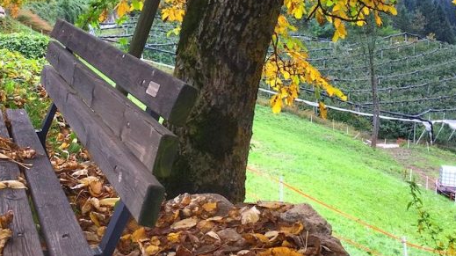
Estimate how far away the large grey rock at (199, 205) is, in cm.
328.1
